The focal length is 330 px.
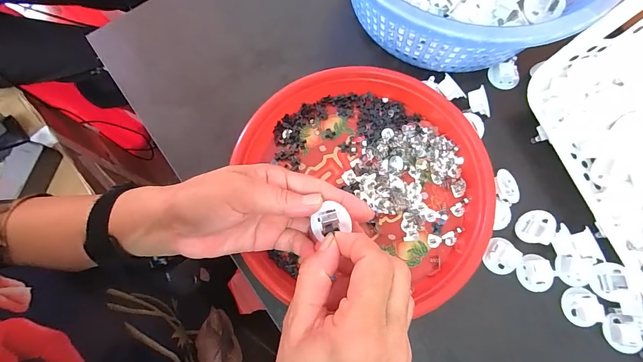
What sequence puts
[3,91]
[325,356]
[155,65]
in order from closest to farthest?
1. [325,356]
2. [155,65]
3. [3,91]

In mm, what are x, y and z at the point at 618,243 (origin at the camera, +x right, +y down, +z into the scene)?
(265, 55, 291)

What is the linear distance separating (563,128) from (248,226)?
30.3 cm

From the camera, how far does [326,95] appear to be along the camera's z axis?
346 millimetres

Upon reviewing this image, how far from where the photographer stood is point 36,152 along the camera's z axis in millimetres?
583

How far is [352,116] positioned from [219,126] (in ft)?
0.468

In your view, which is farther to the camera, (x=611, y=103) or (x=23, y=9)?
(x=23, y=9)

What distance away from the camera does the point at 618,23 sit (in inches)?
10.43

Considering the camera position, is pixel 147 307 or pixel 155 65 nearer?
pixel 147 307

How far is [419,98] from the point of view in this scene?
339 millimetres

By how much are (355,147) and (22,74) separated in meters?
0.683

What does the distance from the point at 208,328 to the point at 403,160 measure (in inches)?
11.07

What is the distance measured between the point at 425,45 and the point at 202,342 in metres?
0.384

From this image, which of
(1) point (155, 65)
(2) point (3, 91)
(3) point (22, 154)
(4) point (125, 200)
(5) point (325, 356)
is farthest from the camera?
(2) point (3, 91)

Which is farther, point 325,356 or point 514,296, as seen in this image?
point 514,296

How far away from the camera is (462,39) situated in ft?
0.853

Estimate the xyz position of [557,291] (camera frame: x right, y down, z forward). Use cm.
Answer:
(21.7, 10.1, 30.1)

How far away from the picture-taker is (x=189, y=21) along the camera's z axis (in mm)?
396

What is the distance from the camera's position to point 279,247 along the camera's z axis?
0.262 meters

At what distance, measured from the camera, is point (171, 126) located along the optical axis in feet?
1.143

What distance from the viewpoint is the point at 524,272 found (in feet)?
0.990

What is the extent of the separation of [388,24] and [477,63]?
10.1cm

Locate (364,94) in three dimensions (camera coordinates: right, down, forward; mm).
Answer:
(46, -92, 349)
